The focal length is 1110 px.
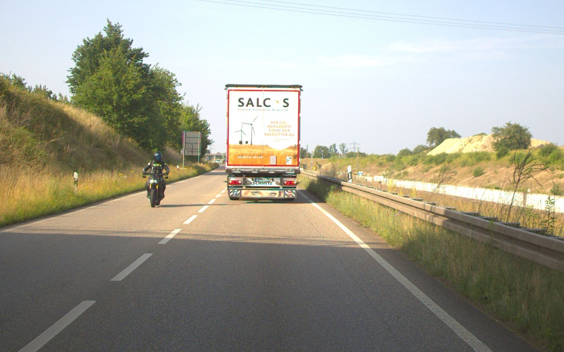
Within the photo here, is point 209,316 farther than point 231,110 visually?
No

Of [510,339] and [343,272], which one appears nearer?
[510,339]

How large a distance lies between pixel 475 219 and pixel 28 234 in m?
10.8

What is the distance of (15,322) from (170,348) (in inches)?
79.9

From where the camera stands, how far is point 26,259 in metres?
16.8

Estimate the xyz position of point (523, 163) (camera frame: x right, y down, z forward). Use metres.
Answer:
(3.53, -0.19, 16.20)

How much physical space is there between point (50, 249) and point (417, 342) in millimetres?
10593

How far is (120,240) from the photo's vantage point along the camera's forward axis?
20.6 m

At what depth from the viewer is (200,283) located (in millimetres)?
13747

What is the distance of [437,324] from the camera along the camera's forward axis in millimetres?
10520

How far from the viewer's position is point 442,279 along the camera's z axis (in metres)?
14.2

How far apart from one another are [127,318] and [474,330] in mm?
3270

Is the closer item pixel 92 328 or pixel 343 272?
pixel 92 328

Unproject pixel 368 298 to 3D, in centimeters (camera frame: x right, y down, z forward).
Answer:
(96, 136, 1235)

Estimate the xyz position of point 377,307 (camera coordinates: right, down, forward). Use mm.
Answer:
(1006, 1373, 11660)

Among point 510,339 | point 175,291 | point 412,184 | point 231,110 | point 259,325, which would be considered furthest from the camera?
point 231,110

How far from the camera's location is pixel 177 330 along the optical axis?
9.91 meters

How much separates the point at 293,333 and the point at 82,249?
373 inches

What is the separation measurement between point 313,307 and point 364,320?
1.03 meters

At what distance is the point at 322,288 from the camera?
1325cm

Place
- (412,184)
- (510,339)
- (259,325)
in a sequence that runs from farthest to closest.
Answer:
(412,184)
(259,325)
(510,339)

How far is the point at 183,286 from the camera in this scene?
43.6 ft

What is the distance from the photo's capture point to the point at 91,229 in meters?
24.1
